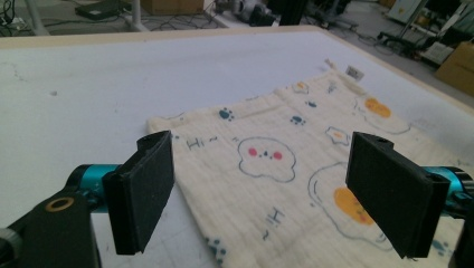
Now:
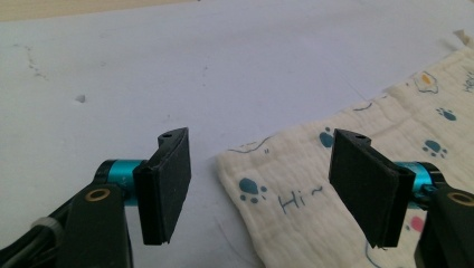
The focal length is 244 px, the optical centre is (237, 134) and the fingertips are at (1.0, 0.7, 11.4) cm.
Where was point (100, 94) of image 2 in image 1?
[68, 91]
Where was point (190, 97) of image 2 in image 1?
[133, 93]
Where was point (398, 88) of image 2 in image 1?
[279, 90]
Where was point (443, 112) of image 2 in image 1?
[308, 102]
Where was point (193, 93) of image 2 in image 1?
[136, 91]
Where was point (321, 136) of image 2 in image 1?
[220, 112]
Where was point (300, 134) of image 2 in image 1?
[205, 111]
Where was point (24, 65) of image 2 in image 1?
[10, 74]
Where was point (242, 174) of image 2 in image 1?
[163, 130]
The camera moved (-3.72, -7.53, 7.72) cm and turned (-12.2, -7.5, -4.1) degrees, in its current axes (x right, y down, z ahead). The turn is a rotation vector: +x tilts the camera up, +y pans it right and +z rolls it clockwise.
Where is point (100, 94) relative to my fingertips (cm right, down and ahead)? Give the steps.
In image 1: (68, 91)
Lens distortion: small
Without the rotation = (68, 91) rotated by (12.2, 7.5, 4.1) degrees = (108, 29)
Disparity in y = 29 - 94 = -65 px
Pixels from centre = 29 - 134 = -105 px
Depth = (focal length * move down - pixels from centre * move ahead) / disparity = (244 * (-7.53) - (-105) * 7.72) / (-65) = (-1837.32 - (-810.6)) / (-65) = -1026.72 / (-65) = 15.8 cm
Right of the camera = (x - centre x) * depth / focal length = (100 - 237) * 15.8 / 244 = -8.9 cm
Down from the camera = (y - centre y) * depth / focal length = (94 - 134) * 15.8 / 244 = -2.6 cm
Offset = (right, down, depth) - fingertips = (-8.9, -2.6, 15.8) - (1.0, 0.7, 11.4) = (-9.9, -3.3, 4.4) cm
Between the fingers? no
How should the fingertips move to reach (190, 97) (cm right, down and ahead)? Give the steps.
In image 1: (133, 93)
Lens distortion: small
Without the rotation = (133, 93) rotated by (12.2, 7.5, 4.1) degrees = (169, 33)
Disparity in y = 33 - 97 = -64 px
Pixels from centre = 33 - 134 = -101 px
Depth = (focal length * move down - pixels from centre * move ahead) / disparity = (244 * (-7.53) - (-101) * 7.72) / (-64) = (-1837.32 - (-779.72)) / (-64) = -1057.6 / (-64) = 16.5 cm
Right of the camera = (x - centre x) * depth / focal length = (190 - 237) * 16.5 / 244 = -3.2 cm
Down from the camera = (y - centre y) * depth / focal length = (97 - 134) * 16.5 / 244 = -2.5 cm
Offset = (right, down, depth) - fingertips = (-3.2, -2.5, 16.5) - (1.0, 0.7, 11.4) = (-4.2, -3.2, 5.1) cm
Between the fingers? no
